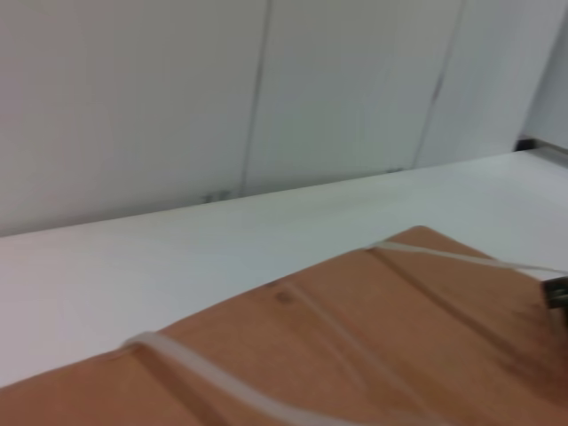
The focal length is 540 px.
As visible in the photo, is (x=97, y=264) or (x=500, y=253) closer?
(x=97, y=264)

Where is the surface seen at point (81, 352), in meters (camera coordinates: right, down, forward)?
(-0.164, 0.114, 0.454)

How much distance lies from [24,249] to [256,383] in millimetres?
298

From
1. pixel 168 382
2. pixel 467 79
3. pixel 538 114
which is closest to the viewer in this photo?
pixel 168 382

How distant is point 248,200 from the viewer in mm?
781

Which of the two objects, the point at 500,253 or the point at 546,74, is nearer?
the point at 500,253

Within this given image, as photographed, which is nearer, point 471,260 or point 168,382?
point 168,382

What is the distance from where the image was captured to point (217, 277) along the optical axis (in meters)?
0.585

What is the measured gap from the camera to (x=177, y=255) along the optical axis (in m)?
0.613

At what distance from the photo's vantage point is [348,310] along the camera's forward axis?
1.830ft

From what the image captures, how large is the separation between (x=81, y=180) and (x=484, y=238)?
55.4cm

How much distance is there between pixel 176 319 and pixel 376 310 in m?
0.207

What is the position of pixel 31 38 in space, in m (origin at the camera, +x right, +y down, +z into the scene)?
(-0.241, -0.173, 0.535)

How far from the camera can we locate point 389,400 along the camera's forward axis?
17.85 inches

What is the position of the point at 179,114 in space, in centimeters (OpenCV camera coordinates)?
(-12.3, -12.6, 67.7)

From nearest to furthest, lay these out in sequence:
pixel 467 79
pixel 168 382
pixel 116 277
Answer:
pixel 168 382 → pixel 116 277 → pixel 467 79

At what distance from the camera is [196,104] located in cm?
68.6

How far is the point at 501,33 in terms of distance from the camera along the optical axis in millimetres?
1018

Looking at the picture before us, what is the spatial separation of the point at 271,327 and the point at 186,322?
79mm

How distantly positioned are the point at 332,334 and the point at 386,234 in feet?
0.867

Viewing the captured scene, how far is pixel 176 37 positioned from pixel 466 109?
64.5 centimetres

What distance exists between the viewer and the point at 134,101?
633mm

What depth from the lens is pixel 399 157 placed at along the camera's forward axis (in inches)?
39.09
